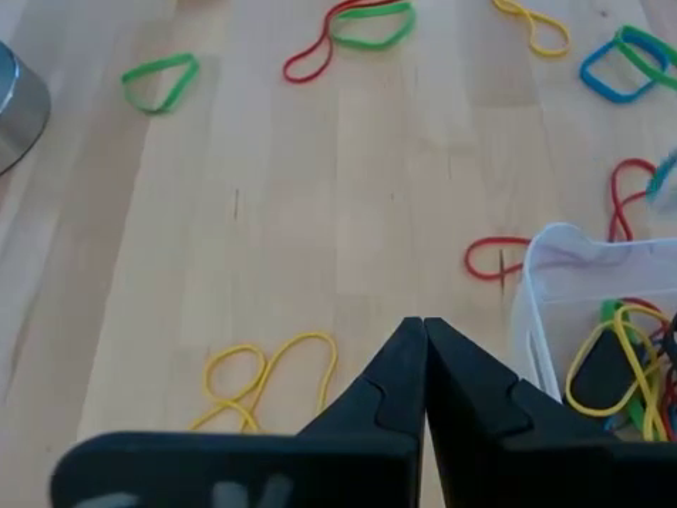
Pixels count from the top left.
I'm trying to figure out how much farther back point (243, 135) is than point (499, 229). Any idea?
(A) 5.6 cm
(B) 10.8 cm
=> (A)
